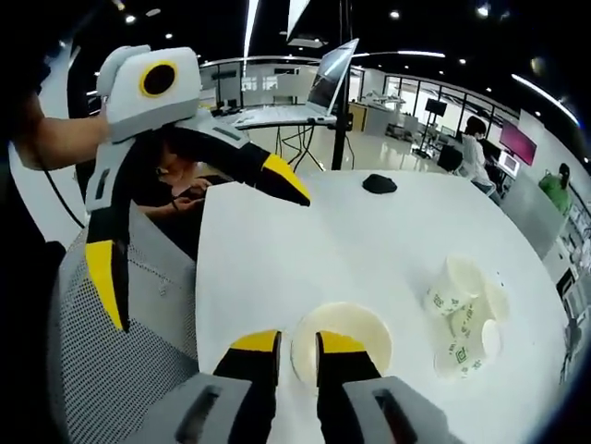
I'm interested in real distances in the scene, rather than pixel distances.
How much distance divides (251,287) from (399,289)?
220 mm

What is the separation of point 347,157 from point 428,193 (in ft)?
8.655

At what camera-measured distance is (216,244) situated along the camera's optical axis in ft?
1.040

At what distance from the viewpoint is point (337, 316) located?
0.138 meters

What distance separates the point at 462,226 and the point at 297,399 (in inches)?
21.89

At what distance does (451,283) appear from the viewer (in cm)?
17.7

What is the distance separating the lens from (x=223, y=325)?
8.56 inches

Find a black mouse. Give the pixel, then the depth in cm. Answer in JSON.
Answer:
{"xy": [379, 183], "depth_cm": 46.3}

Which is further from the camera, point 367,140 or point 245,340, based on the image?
point 367,140

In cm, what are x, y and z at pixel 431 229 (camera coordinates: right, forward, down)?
(31.2, 37.1, -2.2)

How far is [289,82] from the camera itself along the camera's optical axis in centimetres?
441.8

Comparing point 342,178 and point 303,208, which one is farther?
point 342,178

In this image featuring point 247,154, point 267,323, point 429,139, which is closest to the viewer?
point 247,154

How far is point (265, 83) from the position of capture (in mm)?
4400

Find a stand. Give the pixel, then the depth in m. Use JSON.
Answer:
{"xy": [343, 122], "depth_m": 0.551}

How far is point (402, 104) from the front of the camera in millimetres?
3736

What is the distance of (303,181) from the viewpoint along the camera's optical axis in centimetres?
48.3

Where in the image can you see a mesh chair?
(120, 370)

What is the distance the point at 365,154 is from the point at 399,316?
3346 millimetres

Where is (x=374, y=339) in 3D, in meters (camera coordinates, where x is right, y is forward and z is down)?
(0.057, 0.121, 0.073)
